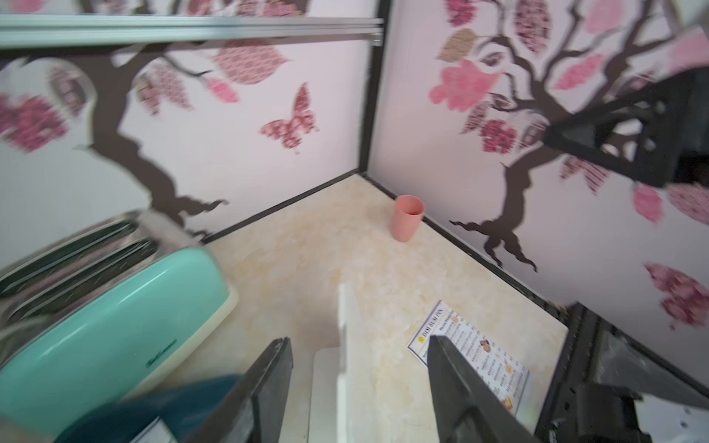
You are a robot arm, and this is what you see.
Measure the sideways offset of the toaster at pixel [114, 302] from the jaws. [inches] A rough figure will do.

left by 12 inches

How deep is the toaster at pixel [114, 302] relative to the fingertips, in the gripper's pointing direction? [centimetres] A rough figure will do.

approx. 17 centimetres

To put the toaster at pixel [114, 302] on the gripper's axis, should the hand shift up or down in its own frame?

down

